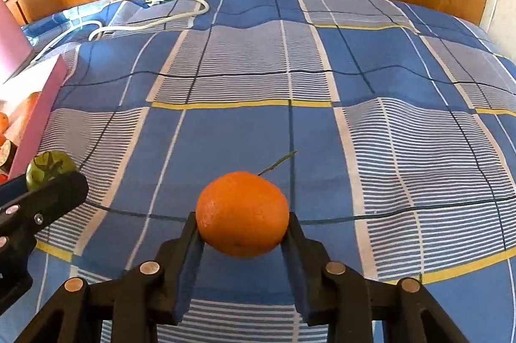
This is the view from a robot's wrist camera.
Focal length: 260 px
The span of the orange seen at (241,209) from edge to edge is 0.04 metres.
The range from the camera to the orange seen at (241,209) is 0.10 metres.
